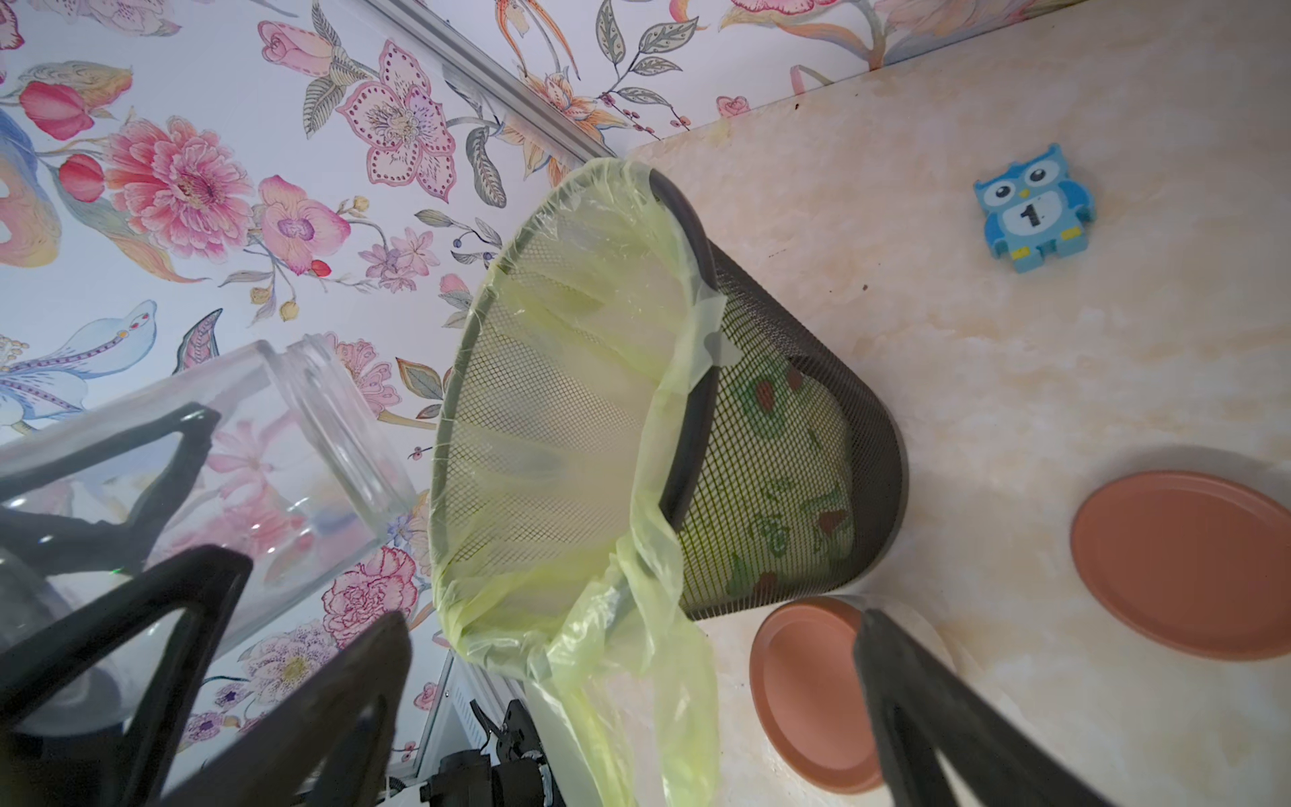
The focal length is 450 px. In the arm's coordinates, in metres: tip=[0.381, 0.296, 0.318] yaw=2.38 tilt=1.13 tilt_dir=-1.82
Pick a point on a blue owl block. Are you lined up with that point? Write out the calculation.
Blue owl block: pixel (1033, 210)
Where the gripper would land if lowered vertically: (980, 627)
Gap right in the image ~ 0.099 m
Gap up in the image ~ 0.232 m
Image right, in the arm's axes = (cos(yaw), sin(yaw)) = (cos(2.38), sin(2.38)) = (-0.724, 0.690)
Image up, in the arm's axes = (-sin(yaw), cos(yaw)) = (-0.690, -0.724)
Move = gap right * image right + gap up * image up = 0.099 * (-0.724, 0.690) + 0.232 * (-0.690, -0.724) = (-0.232, -0.100) m
Goal = tip + move = (0.381, 0.296) + (-0.232, -0.100) = (0.149, 0.196) m
Distance to move = sqrt((-0.232)**2 + (-0.100)**2) = 0.253 m
Lined up (within 0.02 m)? 0.253 >= 0.02, so no
